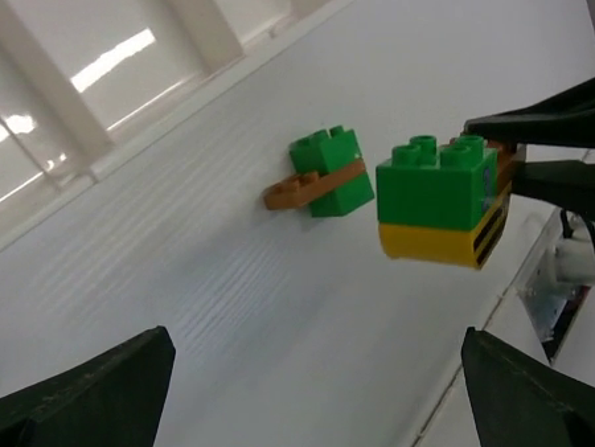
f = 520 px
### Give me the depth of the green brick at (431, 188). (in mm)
159 mm

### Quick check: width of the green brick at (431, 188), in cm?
2.6 cm

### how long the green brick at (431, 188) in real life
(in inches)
1.5 in

